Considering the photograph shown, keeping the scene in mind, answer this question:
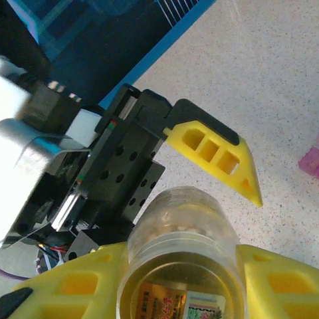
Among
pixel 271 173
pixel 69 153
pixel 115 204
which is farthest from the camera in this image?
pixel 271 173

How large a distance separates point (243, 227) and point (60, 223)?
1.040 ft

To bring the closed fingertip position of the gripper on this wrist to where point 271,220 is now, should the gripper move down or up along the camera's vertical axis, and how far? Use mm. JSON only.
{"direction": "down", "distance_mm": 59}

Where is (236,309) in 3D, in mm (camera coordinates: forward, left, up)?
(73, -22, -43)

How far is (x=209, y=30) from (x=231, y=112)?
295mm

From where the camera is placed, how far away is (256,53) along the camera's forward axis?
56.0 cm

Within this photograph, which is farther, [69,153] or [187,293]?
[69,153]

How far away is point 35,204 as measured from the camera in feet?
0.376

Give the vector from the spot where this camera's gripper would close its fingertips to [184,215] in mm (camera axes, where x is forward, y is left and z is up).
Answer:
(11, -2, 13)

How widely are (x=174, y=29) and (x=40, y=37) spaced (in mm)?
374

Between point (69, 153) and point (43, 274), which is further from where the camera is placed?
point (69, 153)

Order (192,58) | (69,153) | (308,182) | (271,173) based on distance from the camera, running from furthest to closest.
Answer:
(192,58)
(271,173)
(308,182)
(69,153)

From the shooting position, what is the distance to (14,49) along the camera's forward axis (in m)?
0.153

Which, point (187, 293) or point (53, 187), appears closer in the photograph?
point (187, 293)

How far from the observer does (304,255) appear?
1.123ft

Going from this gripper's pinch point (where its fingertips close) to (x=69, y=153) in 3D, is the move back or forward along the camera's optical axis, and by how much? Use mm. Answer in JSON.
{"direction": "forward", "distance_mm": 21}

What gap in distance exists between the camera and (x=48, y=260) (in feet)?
1.936

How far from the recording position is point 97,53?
28.45 inches

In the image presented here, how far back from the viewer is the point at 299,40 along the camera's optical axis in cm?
51.5

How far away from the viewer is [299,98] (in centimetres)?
45.5

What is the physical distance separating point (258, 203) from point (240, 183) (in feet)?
0.048

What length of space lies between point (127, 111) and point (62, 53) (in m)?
0.617

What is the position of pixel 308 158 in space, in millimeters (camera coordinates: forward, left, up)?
(380, -227, 3)

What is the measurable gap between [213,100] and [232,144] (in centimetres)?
45.1

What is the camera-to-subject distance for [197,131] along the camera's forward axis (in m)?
0.139

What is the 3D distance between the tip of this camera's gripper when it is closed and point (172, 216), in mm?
17

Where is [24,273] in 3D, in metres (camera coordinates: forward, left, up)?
(0.615, 0.310, -0.262)
